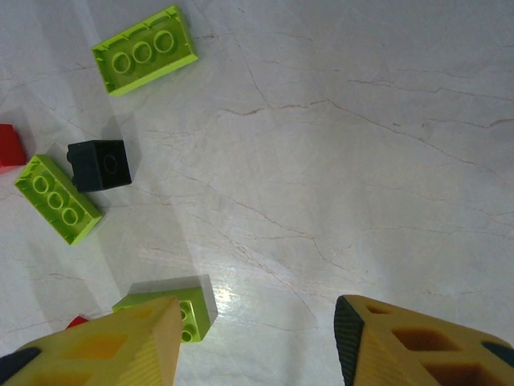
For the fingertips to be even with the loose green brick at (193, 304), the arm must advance 8.9 cm.
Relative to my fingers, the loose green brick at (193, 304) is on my left.
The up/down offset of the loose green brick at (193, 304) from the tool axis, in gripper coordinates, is 8.7 cm down.
